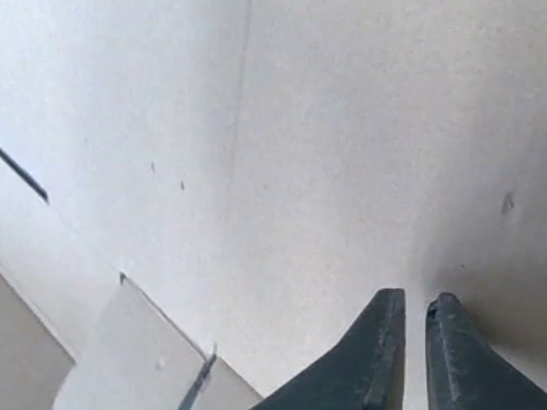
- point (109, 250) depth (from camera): 0.275 m
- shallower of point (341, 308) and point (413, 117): Point (413, 117)
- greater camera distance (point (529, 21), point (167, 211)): Point (167, 211)
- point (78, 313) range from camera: 0.314 m
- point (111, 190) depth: 0.265 m
